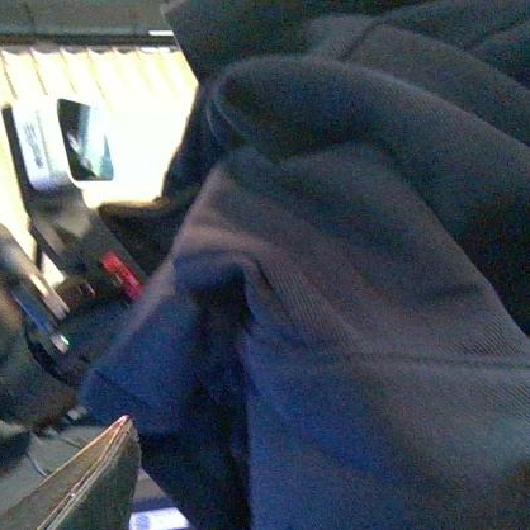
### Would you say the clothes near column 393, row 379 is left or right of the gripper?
Right for the clothes near column 393, row 379.

